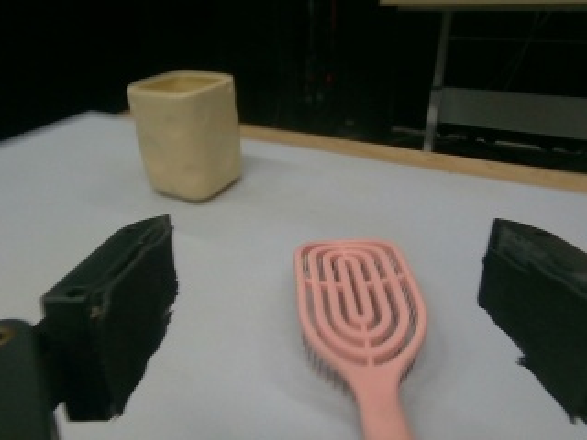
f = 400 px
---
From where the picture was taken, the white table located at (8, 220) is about 0.387 meters away.
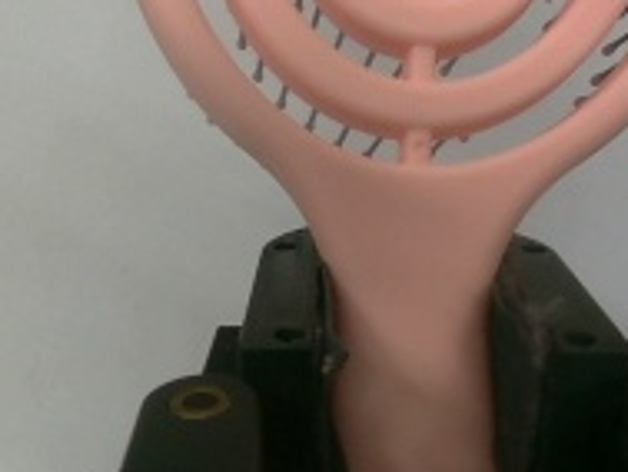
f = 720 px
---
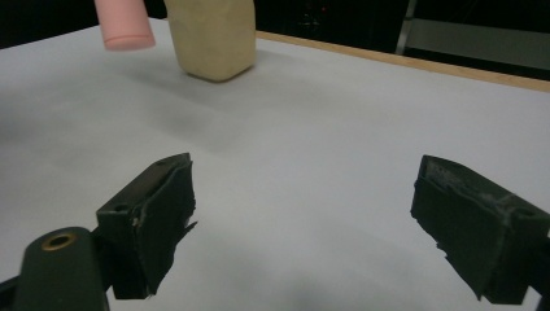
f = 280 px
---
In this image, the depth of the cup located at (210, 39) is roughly 0.309 meters.
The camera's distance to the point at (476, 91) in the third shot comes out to 0.326 meters.
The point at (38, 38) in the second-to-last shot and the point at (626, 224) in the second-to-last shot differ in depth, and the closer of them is the point at (626, 224) in the second-to-last shot.
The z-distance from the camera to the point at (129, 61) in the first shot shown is 1.303 meters.
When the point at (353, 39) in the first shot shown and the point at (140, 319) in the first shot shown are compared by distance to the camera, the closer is the point at (140, 319) in the first shot shown.
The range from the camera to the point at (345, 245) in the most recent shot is 0.172 meters.
